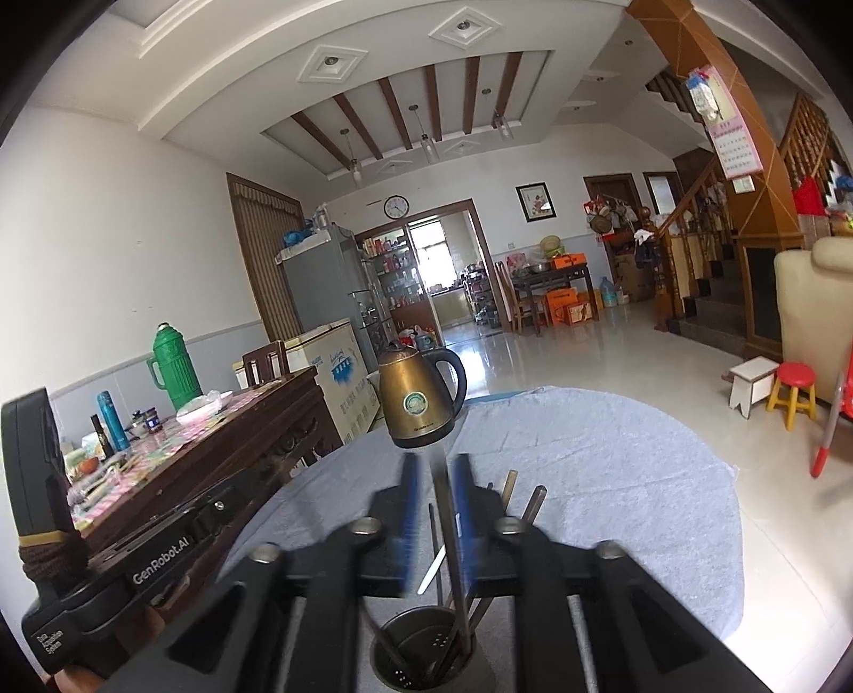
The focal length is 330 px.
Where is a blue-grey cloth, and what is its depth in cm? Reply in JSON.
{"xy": [626, 475], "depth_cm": 41.3}
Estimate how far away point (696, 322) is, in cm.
218.5
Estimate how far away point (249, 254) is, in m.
2.428
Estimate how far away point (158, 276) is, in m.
1.373
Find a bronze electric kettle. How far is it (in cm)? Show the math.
Location: (419, 408)
Endpoints: (422, 353), (424, 445)
Size in pixels = √((424 - 422)² + (445 - 353)²) = 92 px
True size ≈ 20.9 cm
Distance from the camera = focal length · true size / size in pixels = 330 · 20.9 / 92 = 75.0 cm
